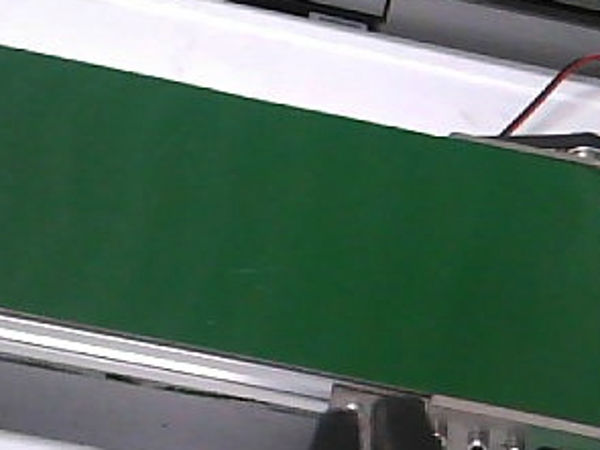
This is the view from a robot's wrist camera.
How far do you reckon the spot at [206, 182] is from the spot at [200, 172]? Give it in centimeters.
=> Somewhere around 0.6 cm.
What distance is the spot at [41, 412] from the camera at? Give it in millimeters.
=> Roughly 391 mm.
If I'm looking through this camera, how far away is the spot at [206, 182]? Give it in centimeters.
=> It's about 41.3 cm away.
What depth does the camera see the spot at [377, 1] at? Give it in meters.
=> Close to 0.623 m.
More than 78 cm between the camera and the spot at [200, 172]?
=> No.
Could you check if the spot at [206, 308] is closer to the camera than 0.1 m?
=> No.
